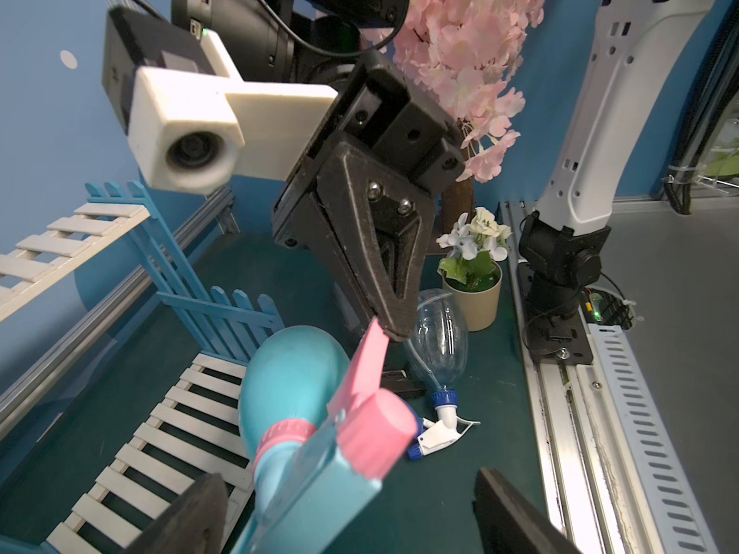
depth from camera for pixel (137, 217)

Roughly 28.9 cm.

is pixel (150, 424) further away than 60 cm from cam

No.

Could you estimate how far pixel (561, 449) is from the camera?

Roughly 33.1 cm.

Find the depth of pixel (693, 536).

Roughly 27.3 cm.

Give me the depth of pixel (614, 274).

Roughly 50.1 cm.

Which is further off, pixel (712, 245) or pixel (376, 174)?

Pixel (712, 245).

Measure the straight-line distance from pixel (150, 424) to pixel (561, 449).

Roughly 50.4 cm.

